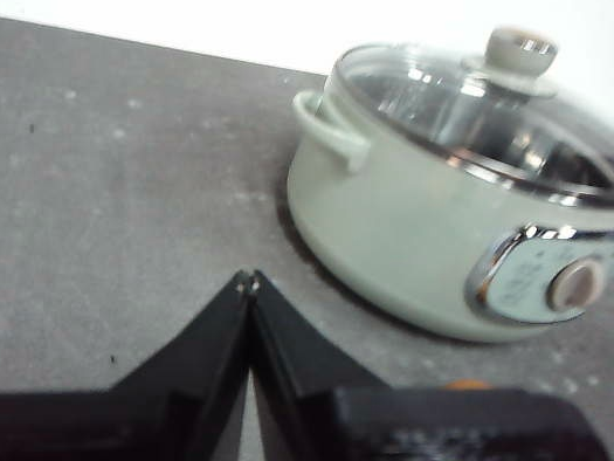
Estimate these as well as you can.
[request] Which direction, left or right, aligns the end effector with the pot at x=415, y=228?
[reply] To center on the pot at x=415, y=228, the arm must translate right.
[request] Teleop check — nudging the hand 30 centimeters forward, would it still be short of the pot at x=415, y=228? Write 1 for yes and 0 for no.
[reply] 0
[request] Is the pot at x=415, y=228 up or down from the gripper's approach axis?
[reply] For pointing at the pot at x=415, y=228, the required vertical shift in gripper coordinates is down.
